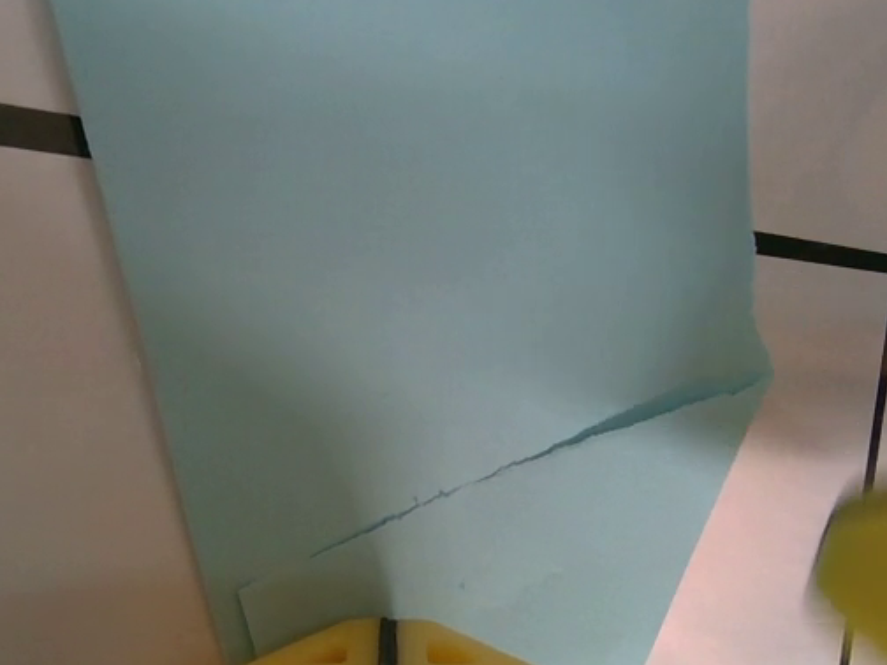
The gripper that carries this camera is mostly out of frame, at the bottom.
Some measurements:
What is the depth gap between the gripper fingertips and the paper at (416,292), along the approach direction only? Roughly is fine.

2 cm.

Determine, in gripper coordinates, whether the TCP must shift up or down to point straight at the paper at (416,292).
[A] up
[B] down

[A] up

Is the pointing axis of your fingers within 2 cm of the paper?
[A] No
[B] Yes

[A] No

